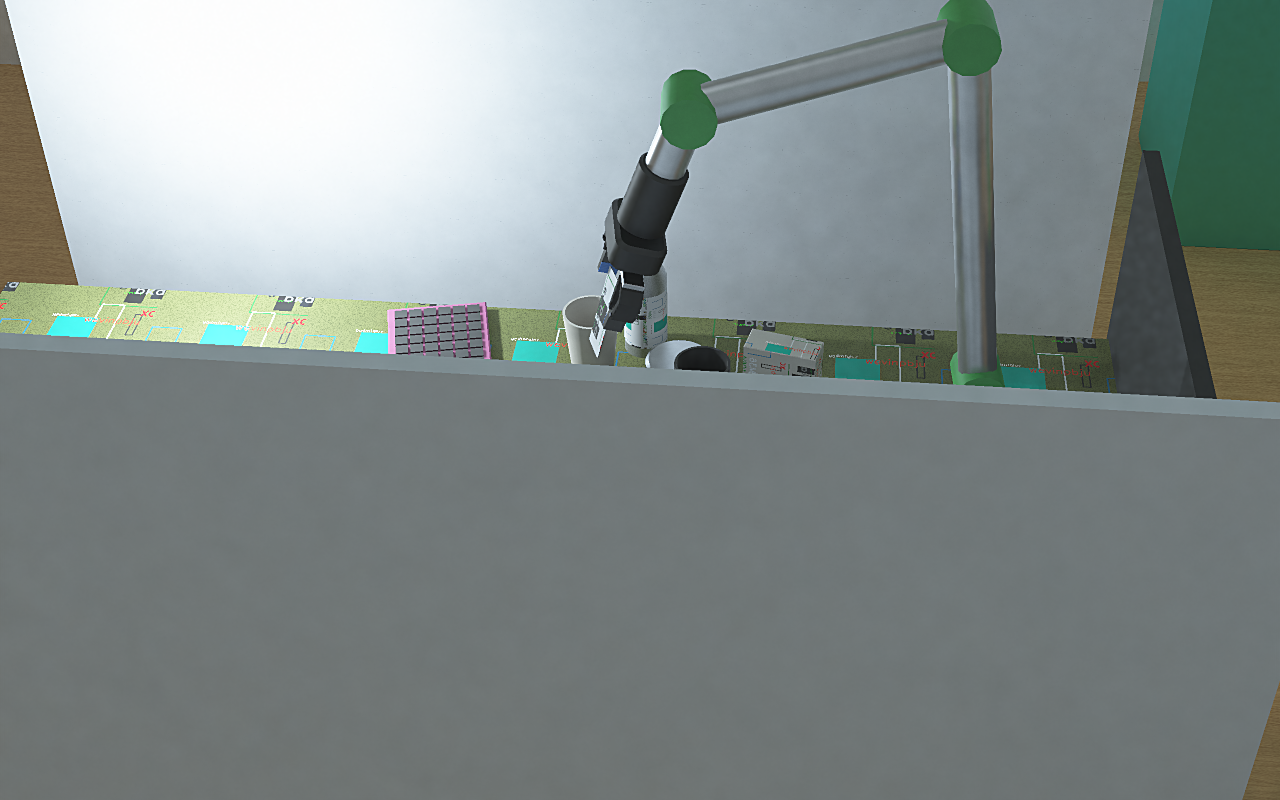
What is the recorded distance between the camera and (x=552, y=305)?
2619 mm

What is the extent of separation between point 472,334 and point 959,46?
865mm

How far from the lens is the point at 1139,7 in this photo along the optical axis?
2229mm

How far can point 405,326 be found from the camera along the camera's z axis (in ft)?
7.57

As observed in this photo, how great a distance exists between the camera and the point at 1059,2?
7.336 feet

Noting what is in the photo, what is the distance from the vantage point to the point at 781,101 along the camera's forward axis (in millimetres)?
1670

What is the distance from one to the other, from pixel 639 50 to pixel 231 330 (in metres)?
0.65

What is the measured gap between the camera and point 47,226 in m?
4.09

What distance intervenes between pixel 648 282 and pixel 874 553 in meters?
0.83

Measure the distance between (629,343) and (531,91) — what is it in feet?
1.27

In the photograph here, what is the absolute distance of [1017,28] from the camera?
2.26 metres

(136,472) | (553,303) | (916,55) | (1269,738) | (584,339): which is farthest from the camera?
(1269,738)

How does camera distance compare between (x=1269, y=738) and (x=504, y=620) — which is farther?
(x=1269, y=738)

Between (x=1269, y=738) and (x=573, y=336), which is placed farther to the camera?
(x=1269, y=738)

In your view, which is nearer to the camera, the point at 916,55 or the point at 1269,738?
the point at 916,55

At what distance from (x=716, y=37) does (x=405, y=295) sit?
0.63 meters

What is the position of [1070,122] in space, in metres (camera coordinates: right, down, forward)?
(0.566, -0.365, 2.340)

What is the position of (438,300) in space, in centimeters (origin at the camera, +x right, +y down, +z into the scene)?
(-29.8, -14.7, 263.5)

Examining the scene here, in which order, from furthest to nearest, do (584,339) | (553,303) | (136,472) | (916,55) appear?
(553,303) > (584,339) > (916,55) > (136,472)

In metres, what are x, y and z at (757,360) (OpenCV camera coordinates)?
(0.134, -0.045, 2.023)

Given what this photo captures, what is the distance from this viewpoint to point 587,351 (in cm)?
218.2

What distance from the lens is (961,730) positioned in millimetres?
1564

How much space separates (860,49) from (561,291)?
3.329 ft
